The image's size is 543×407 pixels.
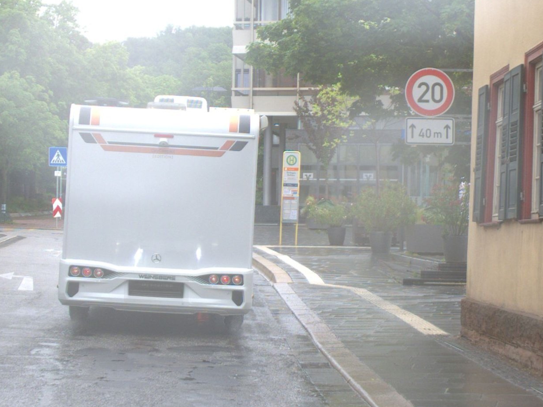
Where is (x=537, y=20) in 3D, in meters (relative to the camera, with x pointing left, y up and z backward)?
(-2.62, 1.79, -15.02)

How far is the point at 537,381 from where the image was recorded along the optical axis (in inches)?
511

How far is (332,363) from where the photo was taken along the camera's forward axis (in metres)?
15.2

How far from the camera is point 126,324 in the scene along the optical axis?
733 inches

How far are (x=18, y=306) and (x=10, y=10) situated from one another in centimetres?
5781

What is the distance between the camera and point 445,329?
18781 mm

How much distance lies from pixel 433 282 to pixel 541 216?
1499cm

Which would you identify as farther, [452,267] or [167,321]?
[452,267]

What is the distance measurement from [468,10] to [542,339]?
332 inches

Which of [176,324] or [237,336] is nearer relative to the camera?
[237,336]

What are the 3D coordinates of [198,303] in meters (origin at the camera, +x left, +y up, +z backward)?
(0.82, -1.12, -17.00)

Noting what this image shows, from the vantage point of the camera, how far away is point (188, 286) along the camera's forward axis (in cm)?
1700

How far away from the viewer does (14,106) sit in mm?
61478

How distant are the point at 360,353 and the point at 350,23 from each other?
26.4 ft

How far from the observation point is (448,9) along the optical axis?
2392cm

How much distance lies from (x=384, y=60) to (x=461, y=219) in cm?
454

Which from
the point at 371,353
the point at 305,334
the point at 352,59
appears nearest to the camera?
the point at 371,353

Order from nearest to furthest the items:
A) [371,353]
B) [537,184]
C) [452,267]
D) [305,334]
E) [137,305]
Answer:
[537,184] < [371,353] < [137,305] < [305,334] < [452,267]

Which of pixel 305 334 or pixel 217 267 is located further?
pixel 305 334

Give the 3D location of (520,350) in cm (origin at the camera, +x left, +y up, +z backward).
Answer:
(-245, -144, -1488)

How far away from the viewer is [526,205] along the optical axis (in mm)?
14964

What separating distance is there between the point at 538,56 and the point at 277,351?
4.25 m

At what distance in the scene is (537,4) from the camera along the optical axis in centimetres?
1502
